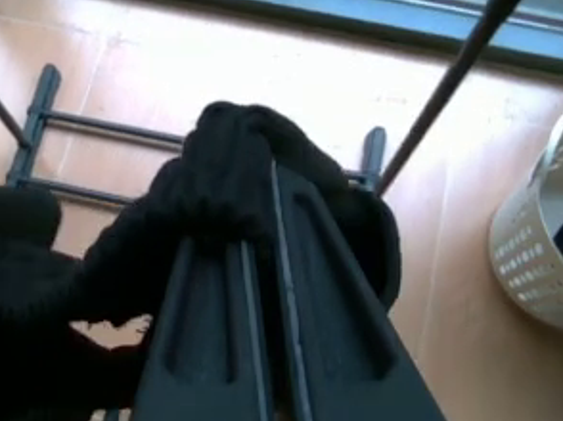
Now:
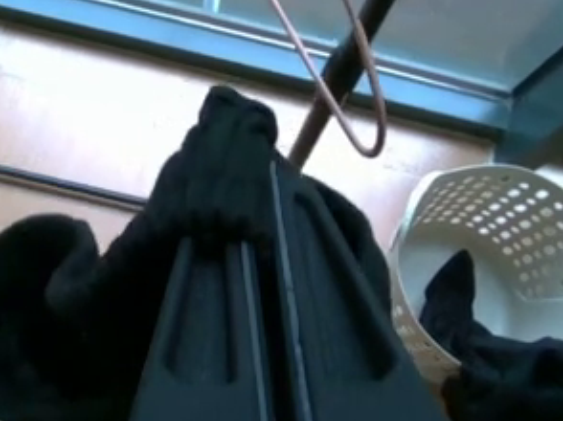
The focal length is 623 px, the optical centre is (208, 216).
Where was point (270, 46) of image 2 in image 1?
[384, 0]
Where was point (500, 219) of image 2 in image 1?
out of view
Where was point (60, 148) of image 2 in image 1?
[180, 108]
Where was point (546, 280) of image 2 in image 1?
out of view
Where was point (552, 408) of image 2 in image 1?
out of view
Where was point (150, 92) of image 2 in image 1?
[265, 52]
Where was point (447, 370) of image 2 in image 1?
out of view
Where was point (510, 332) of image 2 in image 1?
out of view
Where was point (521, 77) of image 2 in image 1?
out of view
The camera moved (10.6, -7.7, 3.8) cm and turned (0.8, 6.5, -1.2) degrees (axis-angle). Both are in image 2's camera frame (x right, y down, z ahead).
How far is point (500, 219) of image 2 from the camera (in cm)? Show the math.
Match in image 1: out of view, so can't triangulate
Depth ≈ 121.7 cm
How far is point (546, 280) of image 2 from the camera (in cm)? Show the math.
Match in image 1: out of view, so can't triangulate
Depth ≈ 120.3 cm
